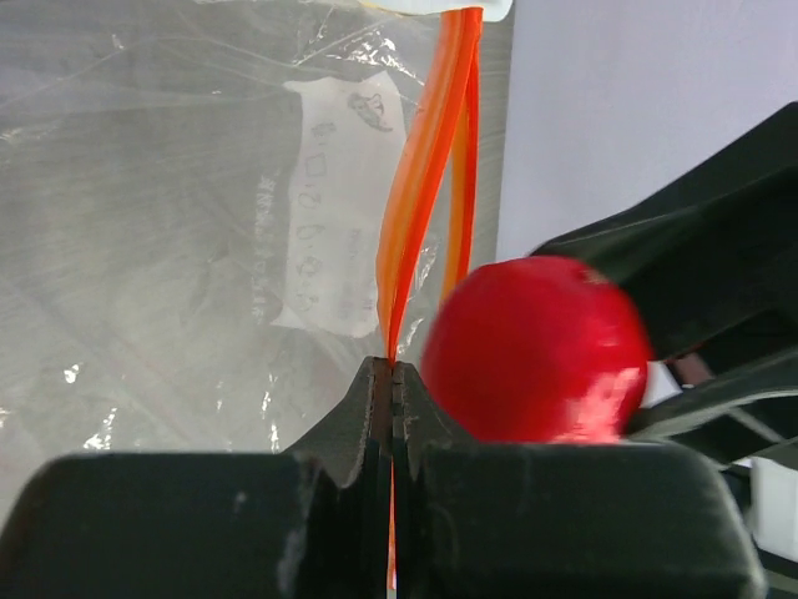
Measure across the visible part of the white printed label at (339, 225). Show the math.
True size ≈ 23.8 cm
Edge pixels: (335, 332), (346, 82)
Size in the image = √((346 − 335)² + (332 − 82)²) = 250 px
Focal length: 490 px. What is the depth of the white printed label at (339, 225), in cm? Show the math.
Depth = focal length × true size ÷ size in the image = 490 × 23.8 ÷ 250 = 46.6 cm
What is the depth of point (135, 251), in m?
0.309
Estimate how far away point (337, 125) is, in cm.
43.7
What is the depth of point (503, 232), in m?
0.863
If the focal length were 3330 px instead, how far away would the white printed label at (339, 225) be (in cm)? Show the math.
Depth = focal length × true size ÷ size in the image = 3330 × 23.8 ÷ 250 = 317.0 cm
